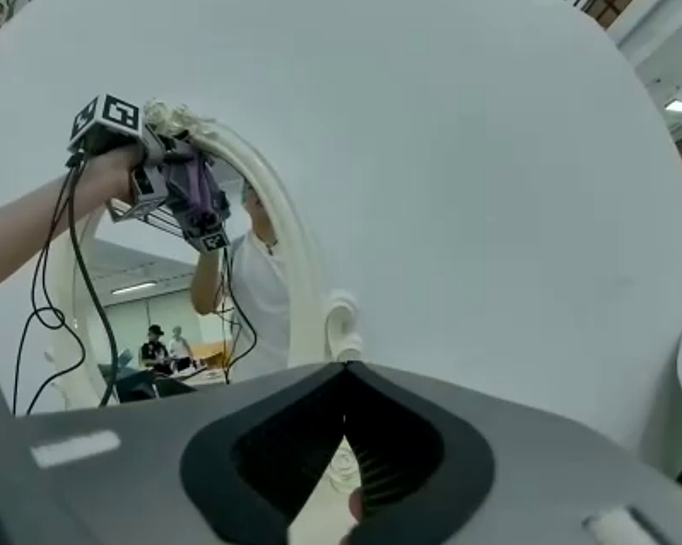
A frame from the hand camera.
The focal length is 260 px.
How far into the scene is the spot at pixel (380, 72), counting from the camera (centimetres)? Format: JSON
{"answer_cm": 42.3}

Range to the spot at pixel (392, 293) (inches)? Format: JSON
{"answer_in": 15.3}

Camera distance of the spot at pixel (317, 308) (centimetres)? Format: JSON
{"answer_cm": 36.4}

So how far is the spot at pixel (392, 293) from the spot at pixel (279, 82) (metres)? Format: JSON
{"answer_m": 0.443}

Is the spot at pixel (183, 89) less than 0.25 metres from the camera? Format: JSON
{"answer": false}

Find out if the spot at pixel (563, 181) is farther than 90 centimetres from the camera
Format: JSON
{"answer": false}

